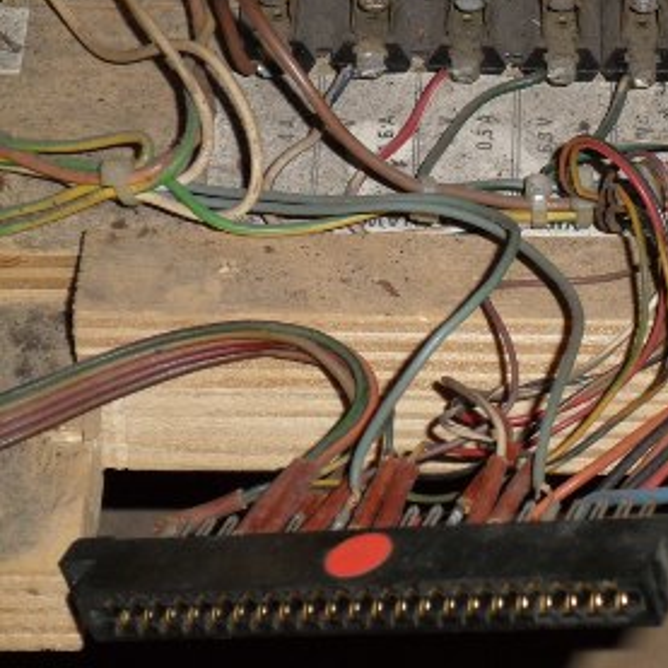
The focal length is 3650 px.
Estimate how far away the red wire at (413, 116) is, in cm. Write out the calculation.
Edge pixels: (447, 70), (383, 160)
True size ≈ 2.0 cm
Apparent size = √((447 - 383)² + (160 - 70)²) = 110 px
Depth = focal length · true size / apparent size = 3650 · 2.0 / 110 = 66.4 cm
